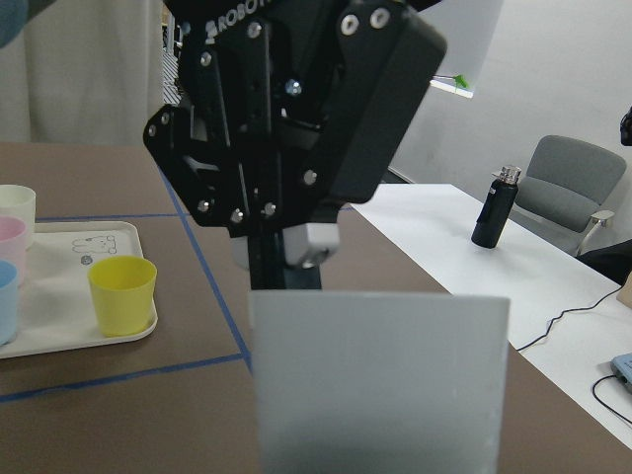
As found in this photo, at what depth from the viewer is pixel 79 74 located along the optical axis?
1.549 metres

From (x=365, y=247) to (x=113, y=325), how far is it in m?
0.507

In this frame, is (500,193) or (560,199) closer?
(500,193)

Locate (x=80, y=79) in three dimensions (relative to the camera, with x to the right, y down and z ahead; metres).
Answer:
(-0.810, -0.534, 1.559)

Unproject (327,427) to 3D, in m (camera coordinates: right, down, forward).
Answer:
(0.003, 0.061, 0.144)

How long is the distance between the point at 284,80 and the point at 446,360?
0.360 feet

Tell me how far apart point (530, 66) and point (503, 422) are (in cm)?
271.1

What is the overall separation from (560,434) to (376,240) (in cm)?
48.9

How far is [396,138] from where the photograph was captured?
0.157 m

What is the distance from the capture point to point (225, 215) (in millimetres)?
189

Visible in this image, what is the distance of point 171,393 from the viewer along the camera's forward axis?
0.508 m

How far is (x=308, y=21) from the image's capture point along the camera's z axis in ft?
0.516

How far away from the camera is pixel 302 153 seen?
0.536 feet

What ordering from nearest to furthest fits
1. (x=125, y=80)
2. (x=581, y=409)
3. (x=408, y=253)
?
(x=581, y=409), (x=408, y=253), (x=125, y=80)

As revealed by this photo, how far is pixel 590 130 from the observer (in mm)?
2450

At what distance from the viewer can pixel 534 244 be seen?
136.6 centimetres

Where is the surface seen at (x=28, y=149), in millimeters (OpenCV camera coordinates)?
(-656, -195, 1034)

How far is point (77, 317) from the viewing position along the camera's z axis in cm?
58.6

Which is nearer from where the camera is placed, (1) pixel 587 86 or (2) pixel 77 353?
(2) pixel 77 353

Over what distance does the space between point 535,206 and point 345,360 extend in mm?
2668

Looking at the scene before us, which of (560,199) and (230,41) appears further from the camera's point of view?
(560,199)

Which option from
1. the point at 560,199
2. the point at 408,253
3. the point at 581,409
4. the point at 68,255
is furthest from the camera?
the point at 560,199

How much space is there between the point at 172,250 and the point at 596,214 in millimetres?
2207
